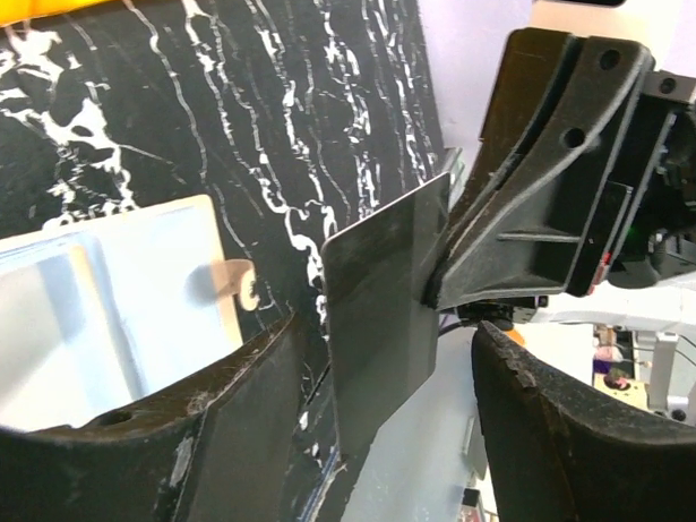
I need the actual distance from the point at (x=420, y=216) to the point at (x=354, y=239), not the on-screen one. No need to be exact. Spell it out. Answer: three centimetres
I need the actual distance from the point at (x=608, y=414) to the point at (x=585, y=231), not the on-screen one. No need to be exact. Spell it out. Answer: fourteen centimetres
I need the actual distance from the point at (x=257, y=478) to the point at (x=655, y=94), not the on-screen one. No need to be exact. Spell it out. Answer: twenty centimetres
